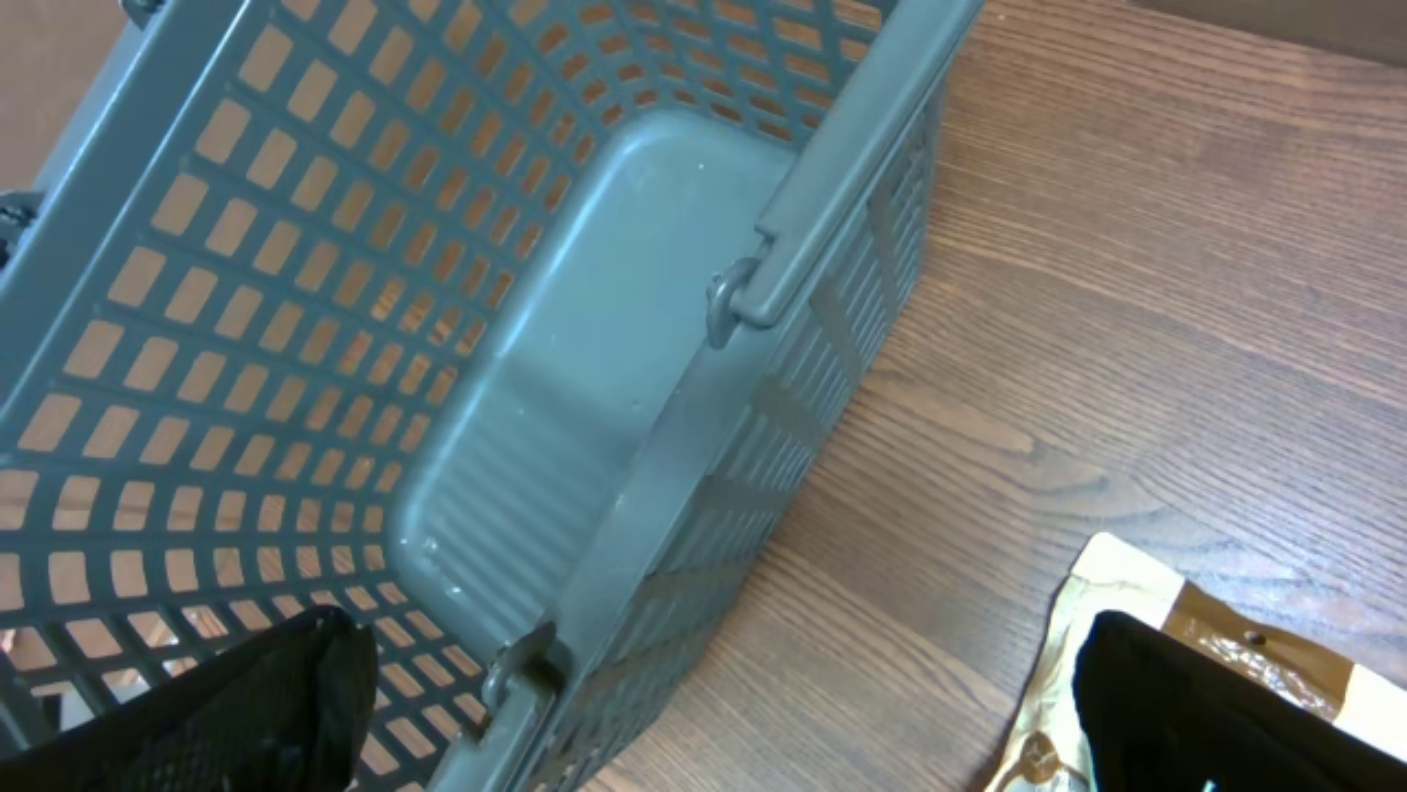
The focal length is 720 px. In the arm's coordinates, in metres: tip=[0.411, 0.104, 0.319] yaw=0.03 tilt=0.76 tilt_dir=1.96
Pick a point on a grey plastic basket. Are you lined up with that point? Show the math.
Grey plastic basket: at (456, 278)
Going straight down, the gripper lands at: (886, 592)
Offset right in the image ≈ -0.241 m
Offset up in the image ≈ 0.183 m
Image right, in the arm's axes = (cos(yaw), sin(yaw)) = (cos(0.03), sin(0.03)) = (1.000, 0.030)
Image up, in the arm's axes = (-sin(yaw), cos(yaw)) = (-0.030, 1.000)
Move = offset right × image right + offset up × image up = -0.241 × (1.000, 0.030) + 0.183 × (-0.030, 1.000) = (-0.246, 0.176) m
Target = tip + move = (0.411, 0.104) + (-0.246, 0.176) = (0.165, 0.280) m
Length of the move = √((-0.246)² + 0.176²) = 0.302 m
Lined up (within 0.02 m)? 0.302 ≥ 0.02, so no
